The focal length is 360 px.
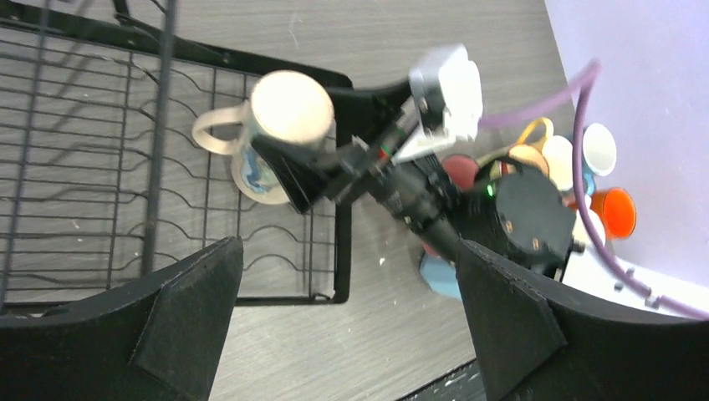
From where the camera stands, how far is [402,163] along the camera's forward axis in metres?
0.277

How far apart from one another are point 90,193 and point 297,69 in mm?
267

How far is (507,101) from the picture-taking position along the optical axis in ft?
2.169

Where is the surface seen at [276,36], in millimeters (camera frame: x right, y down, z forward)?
(-108, -232, 500)

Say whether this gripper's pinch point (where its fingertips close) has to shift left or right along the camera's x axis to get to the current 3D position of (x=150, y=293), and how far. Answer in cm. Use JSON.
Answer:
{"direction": "left", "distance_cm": 4.7}

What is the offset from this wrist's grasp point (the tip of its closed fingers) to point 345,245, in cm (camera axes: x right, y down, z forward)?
(-0.8, 3.4, 29.4)

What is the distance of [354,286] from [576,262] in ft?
0.935

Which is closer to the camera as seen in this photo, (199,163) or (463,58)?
(463,58)

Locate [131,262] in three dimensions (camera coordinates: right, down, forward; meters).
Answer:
(-0.236, 0.064, 0.380)

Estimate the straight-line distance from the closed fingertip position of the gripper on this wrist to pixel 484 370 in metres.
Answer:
0.067

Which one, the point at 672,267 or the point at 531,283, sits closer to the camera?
the point at 531,283

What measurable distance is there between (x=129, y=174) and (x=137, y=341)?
37.5 cm

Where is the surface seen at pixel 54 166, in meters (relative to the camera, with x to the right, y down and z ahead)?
(-0.306, -0.037, 0.365)

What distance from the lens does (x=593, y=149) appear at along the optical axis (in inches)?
23.13

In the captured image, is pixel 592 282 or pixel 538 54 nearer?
pixel 592 282

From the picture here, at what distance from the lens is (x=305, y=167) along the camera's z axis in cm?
27.3

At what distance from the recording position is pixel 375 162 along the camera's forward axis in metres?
0.260

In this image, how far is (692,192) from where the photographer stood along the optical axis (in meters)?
0.615

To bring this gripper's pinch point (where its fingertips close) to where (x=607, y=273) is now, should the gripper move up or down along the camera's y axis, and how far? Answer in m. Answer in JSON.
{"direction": "down", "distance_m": 0.038}

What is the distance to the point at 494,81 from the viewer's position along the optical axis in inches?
25.78

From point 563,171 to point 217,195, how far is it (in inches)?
19.49

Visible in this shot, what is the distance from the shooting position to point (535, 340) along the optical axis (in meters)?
0.085

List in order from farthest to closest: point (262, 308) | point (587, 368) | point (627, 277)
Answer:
point (262, 308) → point (627, 277) → point (587, 368)

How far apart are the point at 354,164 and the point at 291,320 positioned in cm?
28.0

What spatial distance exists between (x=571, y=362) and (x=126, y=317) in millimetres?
91

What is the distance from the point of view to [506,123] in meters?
0.653

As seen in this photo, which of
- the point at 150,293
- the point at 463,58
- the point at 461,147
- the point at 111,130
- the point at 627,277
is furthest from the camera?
the point at 461,147
